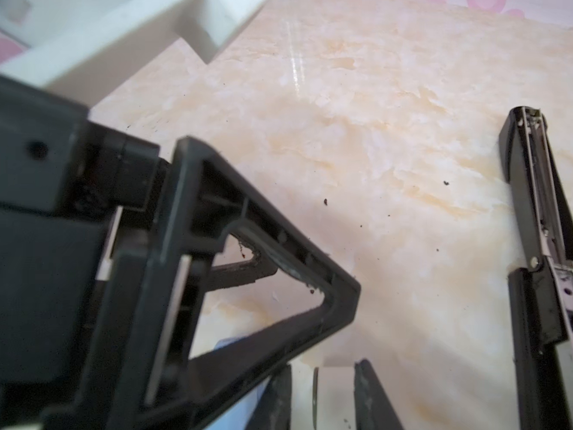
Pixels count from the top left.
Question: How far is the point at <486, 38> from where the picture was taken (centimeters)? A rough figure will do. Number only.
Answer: 34

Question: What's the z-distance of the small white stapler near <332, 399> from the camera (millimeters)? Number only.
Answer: 124

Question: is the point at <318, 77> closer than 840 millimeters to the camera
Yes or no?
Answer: yes

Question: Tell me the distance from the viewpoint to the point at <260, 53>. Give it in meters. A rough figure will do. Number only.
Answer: 0.40

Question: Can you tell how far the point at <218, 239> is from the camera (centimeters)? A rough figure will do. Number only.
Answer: 6

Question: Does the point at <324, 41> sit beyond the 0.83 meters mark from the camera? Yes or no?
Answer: no

